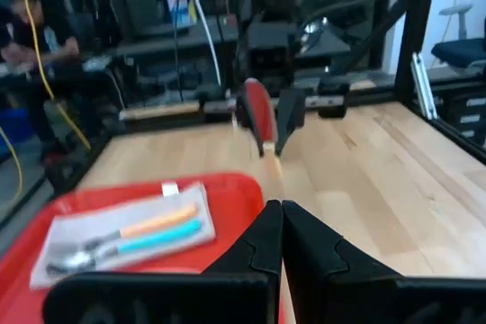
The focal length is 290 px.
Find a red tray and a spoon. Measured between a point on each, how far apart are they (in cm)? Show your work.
Red tray: pixel (3, 302), depth ≈ 34.5 cm
Spoon: pixel (81, 261), depth ≈ 37.5 cm
Offset in the image plane ≈ 8.7 cm
Depth offset = 37.5 − 34.5 = 3.0 cm
Distance = √(offset in the image plane² + depth offset²) = √(8.7² + 3.0²) = 9.2 cm
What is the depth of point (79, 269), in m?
0.36
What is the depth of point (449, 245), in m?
0.35
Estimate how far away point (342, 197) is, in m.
0.44
